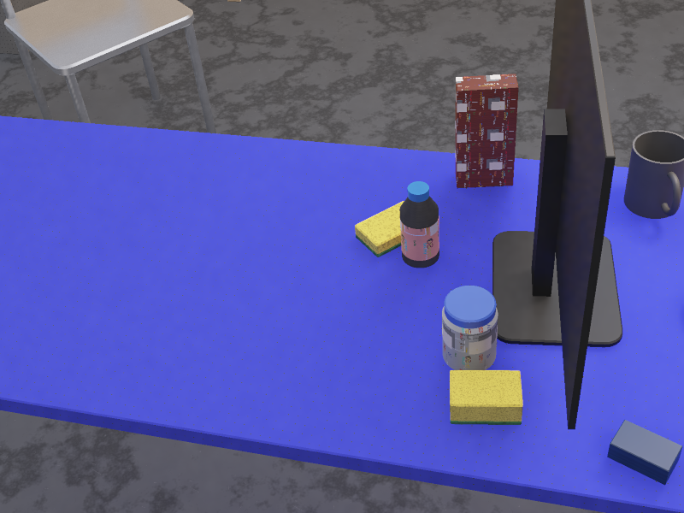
Prompt: Could you estimate how far the mug at 655,179 is from the camera?
Response: 4.3 ft.

Prompt: Is the sponge at 486,397 less than 2 ft away from where the picture was taken?
Response: No.

Prompt: What's the camera depth reading for the bottle at 419,227?
Response: 4.2 ft.

Prompt: What's the spatial distance between the bottle at 419,227 and the mug at 655,179?
Response: 1.2 ft.

Prompt: Say the depth of the jar at 469,328.
Response: 3.7 ft.

Prompt: Which one is less deep in the scene, the spot at 515,206 or the spot at 456,420?
Response: The spot at 456,420.

Prompt: Which is closer: the spot at 536,282, the spot at 251,210?
Response: The spot at 536,282.

